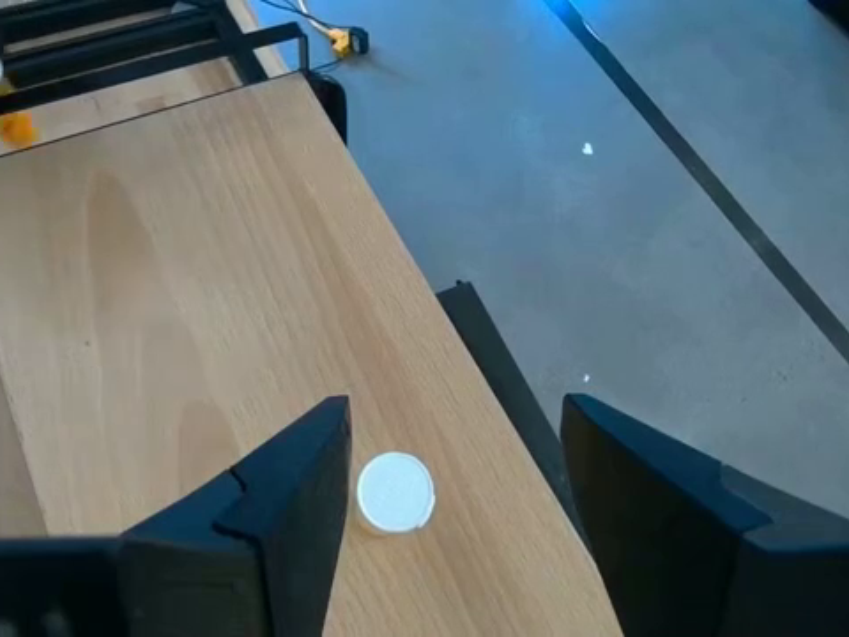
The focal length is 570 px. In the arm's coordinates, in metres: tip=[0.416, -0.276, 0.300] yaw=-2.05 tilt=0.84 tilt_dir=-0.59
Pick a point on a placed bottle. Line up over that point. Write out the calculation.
Placed bottle: at (398, 492)
Where the gripper would land: (409, 500)
Offset right in the image ≈ -0.003 m
Offset up in the image ≈ 0.002 m
Image right, in the arm's axes = (cos(yaw), sin(yaw)) = (cos(-2.05), sin(-2.05)) = (-0.461, -0.887)
Image up, in the arm's axes = (-sin(yaw), cos(yaw)) = (0.887, -0.461)
Move = offset right · image right + offset up · image up = -0.003 · (-0.461, -0.887) + 0.002 · (0.887, -0.461) = (0.003, 0.002) m
Target = tip + move = (0.416, -0.276) + (0.003, 0.002) = (0.419, -0.274) m
Length of the move = √(0.003² + 0.002²) = 0.004 m
Already lined up (within 0.02 m)? 0.004 < 0.02, so yes
